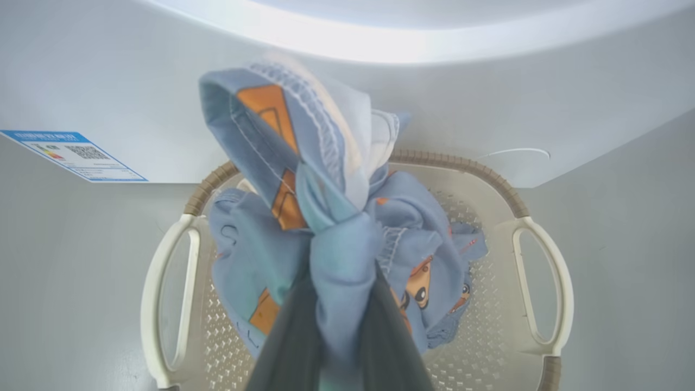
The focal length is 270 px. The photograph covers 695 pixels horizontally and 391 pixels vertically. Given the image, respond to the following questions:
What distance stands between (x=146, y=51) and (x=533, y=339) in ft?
1.056

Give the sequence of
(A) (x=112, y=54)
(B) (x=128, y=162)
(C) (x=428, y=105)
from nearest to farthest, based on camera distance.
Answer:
(A) (x=112, y=54) → (C) (x=428, y=105) → (B) (x=128, y=162)

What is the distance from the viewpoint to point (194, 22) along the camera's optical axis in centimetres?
12.5

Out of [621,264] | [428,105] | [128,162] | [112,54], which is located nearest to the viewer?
[112,54]

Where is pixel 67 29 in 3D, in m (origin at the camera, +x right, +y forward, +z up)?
(-0.136, 0.119, 0.078)

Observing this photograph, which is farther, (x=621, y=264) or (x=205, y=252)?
(x=621, y=264)

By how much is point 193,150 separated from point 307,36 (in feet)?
0.521

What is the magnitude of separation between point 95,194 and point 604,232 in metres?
0.691

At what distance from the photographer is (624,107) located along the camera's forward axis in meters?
0.193

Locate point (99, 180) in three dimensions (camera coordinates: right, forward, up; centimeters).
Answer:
(-28.1, 29.2, 1.1)

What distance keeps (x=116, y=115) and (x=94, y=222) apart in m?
0.202

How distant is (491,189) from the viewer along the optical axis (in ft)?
0.775

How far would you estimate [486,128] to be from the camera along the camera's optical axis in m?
0.221

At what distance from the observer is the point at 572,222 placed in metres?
0.374

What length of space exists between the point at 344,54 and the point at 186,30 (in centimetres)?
8.1

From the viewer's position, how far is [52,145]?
21.8cm

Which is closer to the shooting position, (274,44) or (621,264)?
(274,44)

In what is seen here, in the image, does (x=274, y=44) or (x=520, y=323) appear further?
(x=520, y=323)

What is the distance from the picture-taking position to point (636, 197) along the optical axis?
40.3 centimetres

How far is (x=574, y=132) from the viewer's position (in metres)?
0.228

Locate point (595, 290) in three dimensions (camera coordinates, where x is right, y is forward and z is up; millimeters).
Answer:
(333, 343, -134)

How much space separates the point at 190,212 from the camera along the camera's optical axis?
19.4 centimetres

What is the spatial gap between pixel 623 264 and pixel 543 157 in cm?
24.6
